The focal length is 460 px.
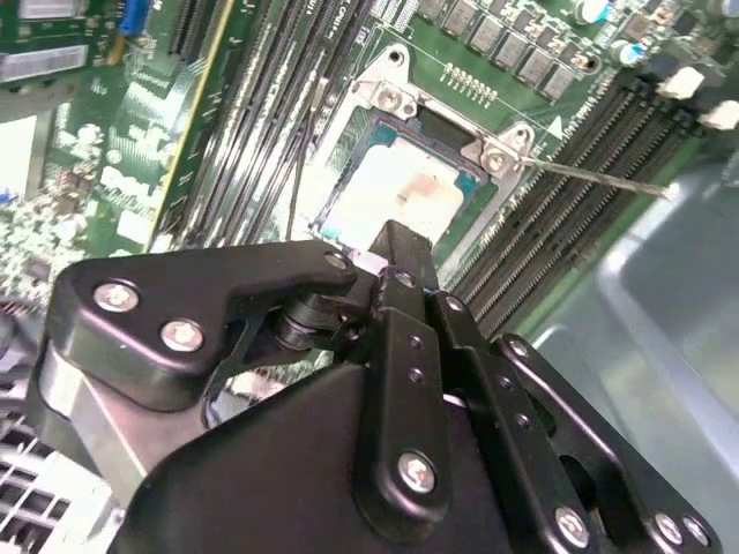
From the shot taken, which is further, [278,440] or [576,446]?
[576,446]

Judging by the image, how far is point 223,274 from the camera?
0.090m

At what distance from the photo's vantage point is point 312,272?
0.348ft

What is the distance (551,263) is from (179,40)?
17.1cm

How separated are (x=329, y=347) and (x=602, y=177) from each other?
133mm

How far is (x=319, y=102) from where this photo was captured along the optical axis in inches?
6.81

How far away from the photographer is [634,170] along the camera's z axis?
0.590 ft

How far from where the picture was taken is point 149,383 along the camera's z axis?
0.066m

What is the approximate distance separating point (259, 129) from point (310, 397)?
131 mm

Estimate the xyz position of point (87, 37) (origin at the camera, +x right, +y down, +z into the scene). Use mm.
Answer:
(-86, -73, 139)

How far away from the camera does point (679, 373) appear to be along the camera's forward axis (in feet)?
0.486

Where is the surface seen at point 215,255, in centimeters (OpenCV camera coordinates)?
(-3.1, -0.4, 9.4)

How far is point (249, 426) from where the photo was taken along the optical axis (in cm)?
6.6

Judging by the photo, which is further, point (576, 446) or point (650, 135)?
point (650, 135)

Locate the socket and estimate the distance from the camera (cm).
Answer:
(387, 97), 16.8 cm

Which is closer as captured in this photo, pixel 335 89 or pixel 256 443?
pixel 256 443

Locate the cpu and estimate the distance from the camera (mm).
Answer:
[393, 191], 182 mm

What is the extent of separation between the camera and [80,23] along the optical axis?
133 millimetres

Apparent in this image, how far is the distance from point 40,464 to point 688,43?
13.69 inches
